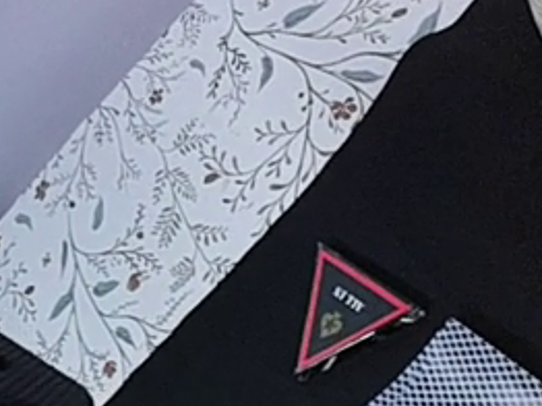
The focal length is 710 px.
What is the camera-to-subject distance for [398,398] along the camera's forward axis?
0.298 metres

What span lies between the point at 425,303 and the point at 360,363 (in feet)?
0.133

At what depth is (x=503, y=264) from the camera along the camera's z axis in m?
0.301

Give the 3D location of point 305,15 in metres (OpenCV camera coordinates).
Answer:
(0.024, -0.121, 0.448)

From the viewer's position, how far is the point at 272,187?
40.1 cm

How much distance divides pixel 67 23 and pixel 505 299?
420 millimetres

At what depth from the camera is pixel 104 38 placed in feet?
1.904

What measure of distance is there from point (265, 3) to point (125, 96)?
13.1cm

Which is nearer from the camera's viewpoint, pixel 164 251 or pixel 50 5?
pixel 164 251

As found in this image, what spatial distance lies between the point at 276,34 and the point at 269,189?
0.117m

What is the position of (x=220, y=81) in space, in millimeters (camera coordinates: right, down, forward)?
(-33, -81, 467)

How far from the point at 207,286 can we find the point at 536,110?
0.659 ft

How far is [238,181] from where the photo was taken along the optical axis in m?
0.419

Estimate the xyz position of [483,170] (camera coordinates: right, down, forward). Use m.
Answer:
(0.101, -0.016, 0.326)

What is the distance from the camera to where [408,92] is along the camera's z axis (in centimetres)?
37.0

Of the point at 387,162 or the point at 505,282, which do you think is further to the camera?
the point at 387,162

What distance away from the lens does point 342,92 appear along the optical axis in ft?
1.319

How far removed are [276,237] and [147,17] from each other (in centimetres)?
29.2

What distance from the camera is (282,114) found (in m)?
0.422

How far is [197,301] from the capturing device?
1.296 ft

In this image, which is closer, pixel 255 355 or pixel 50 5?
pixel 255 355

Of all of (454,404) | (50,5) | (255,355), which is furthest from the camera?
(50,5)

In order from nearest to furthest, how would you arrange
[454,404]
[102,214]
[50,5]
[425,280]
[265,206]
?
1. [454,404]
2. [425,280]
3. [265,206]
4. [102,214]
5. [50,5]
